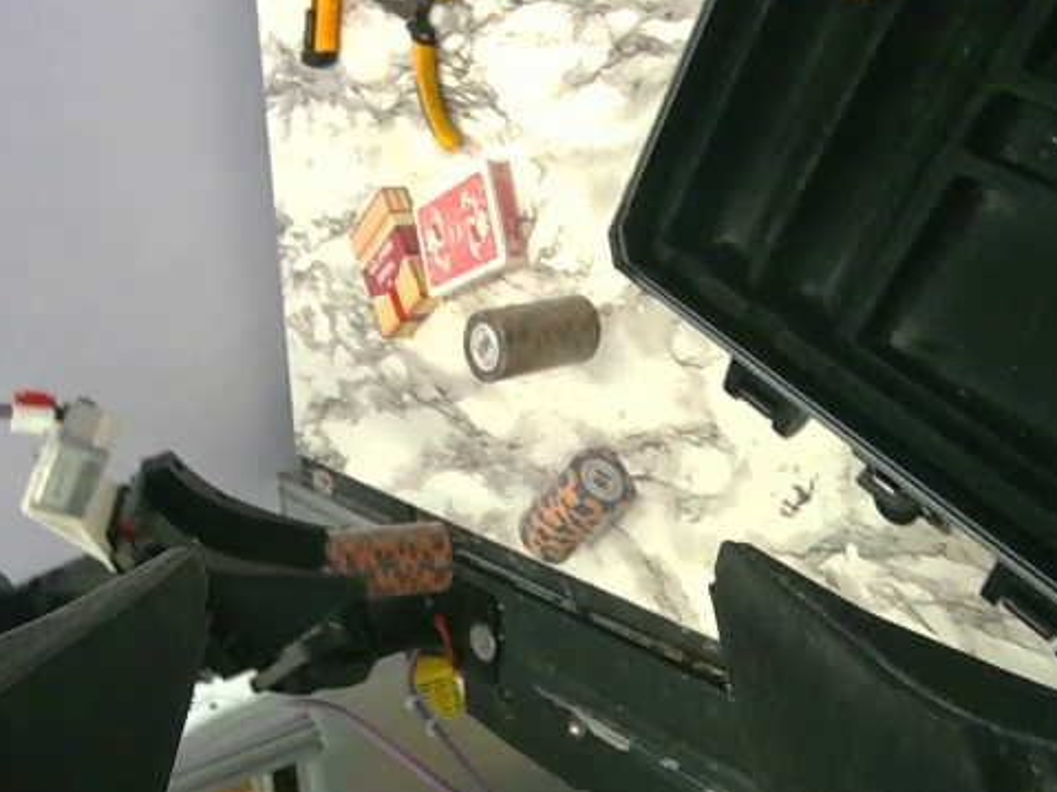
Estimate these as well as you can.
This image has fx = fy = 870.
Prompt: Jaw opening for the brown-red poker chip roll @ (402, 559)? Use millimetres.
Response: 40 mm

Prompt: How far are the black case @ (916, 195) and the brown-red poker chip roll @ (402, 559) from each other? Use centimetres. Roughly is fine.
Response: 31 cm

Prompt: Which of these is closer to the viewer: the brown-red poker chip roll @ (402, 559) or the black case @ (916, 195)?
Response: The black case

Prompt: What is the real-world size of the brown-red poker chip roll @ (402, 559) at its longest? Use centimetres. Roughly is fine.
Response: 7 cm

